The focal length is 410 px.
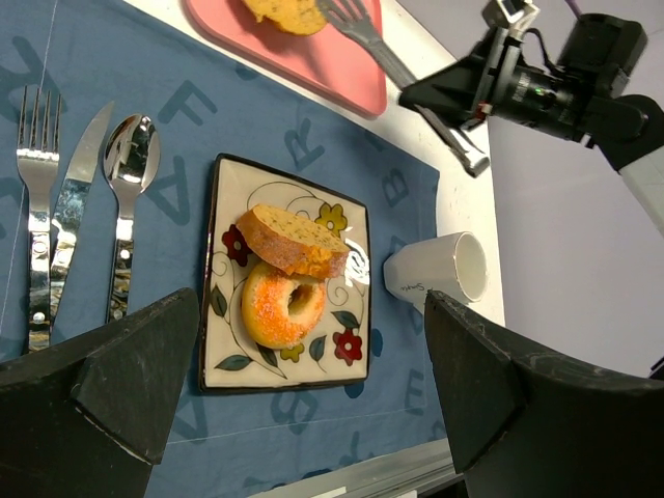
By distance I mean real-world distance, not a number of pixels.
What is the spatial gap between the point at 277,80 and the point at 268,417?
0.360 metres

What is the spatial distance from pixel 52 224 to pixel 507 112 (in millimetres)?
447

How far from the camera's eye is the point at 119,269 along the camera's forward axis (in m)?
0.307

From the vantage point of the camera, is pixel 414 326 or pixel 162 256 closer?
pixel 162 256

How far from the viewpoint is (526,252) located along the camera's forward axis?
84.6cm

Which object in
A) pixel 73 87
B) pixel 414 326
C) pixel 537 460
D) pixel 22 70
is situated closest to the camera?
pixel 537 460

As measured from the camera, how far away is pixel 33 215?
0.898 ft

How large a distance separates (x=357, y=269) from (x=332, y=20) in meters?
0.283

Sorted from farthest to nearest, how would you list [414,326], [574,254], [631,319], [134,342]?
1. [574,254]
2. [631,319]
3. [414,326]
4. [134,342]

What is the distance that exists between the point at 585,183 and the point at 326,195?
61.0 centimetres

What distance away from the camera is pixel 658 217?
0.387 metres

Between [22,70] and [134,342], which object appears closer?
[134,342]

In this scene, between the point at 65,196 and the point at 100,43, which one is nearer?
the point at 65,196

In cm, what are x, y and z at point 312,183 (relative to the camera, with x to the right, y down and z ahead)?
(-1.2, -7.6, 44.6)

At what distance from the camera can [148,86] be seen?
348mm

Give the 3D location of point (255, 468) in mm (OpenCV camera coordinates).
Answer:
(-62, 195, 366)

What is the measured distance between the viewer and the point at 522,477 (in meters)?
0.080

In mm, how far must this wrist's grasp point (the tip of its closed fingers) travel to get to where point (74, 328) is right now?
221

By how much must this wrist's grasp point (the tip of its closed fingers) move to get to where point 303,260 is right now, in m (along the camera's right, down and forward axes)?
(-0.013, -0.010, 0.208)

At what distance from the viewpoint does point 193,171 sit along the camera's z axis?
1.206 feet

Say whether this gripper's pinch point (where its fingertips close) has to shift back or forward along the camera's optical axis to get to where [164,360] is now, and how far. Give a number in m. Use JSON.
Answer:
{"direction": "back", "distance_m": 0.032}

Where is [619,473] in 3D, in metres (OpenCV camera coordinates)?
(0.042, 0.032, 0.058)

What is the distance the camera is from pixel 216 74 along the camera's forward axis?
1.306 feet

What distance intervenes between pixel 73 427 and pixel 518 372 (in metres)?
0.085

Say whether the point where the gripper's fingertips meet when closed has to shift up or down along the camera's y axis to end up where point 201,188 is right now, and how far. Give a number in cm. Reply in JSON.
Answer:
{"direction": "up", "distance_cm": 7.6}

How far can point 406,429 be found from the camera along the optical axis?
52.8 cm

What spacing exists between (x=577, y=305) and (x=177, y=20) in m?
0.796
